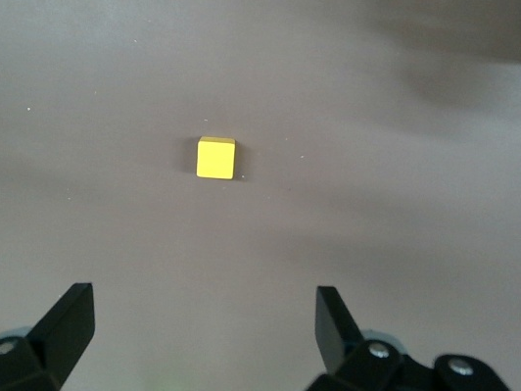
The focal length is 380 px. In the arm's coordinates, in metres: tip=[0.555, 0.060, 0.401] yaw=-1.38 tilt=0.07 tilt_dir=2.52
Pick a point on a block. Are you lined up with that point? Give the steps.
Block: at (216, 159)
Where the gripper would land: (236, 153)
Gap right in the picture ≈ -0.025 m
Gap up in the picture ≈ 0.000 m
Picture right, in the arm's axes = (cos(yaw), sin(yaw)) = (cos(-1.38), sin(-1.38)) = (0.190, -0.982)
Picture up, in the arm's axes = (-sin(yaw), cos(yaw)) = (0.982, 0.190)
Move = gap right * picture right + gap up * picture up = -0.025 * (0.190, -0.982) + 0.000 * (0.982, 0.190) = (-0.005, 0.025) m
Goal = tip + move = (0.555, 0.060) + (-0.005, 0.025) = (0.550, 0.085) m
Distance to move = sqrt((-0.005)^2 + 0.025^2) = 0.025 m
Lined up (within 0.02 m)? 0.025 >= 0.02, so no
